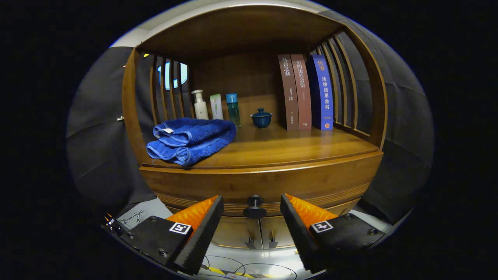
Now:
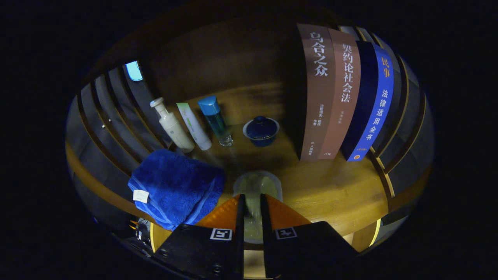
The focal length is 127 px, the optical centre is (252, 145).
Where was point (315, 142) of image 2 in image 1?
[293, 112]
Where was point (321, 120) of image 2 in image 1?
[292, 96]
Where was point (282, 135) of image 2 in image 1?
[275, 124]
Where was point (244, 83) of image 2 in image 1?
[252, 94]
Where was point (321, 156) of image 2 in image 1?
[301, 126]
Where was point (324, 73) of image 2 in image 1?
[289, 74]
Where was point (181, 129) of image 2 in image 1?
[207, 113]
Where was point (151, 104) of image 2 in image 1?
[193, 92]
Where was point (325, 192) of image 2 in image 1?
[307, 138]
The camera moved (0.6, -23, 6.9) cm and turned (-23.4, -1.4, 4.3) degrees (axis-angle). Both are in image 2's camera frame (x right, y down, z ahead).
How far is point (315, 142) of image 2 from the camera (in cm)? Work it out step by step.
In image 1: (293, 112)
Lens distortion: too large to triangulate
Depth ~ 19.1 cm
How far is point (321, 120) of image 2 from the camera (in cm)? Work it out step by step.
In image 1: (292, 96)
Lens distortion: too large to triangulate
Depth ~ 15.6 cm
